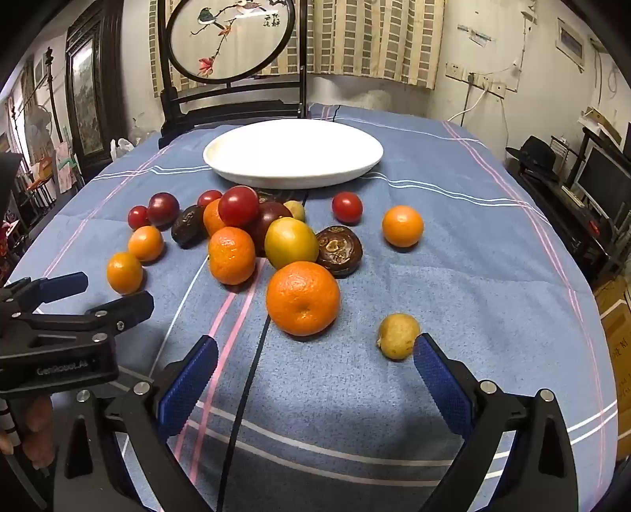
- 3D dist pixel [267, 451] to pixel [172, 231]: 201 millimetres
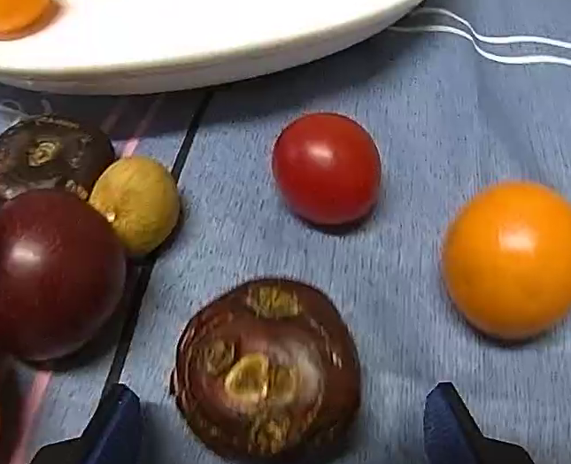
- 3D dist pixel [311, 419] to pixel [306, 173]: 65 millimetres
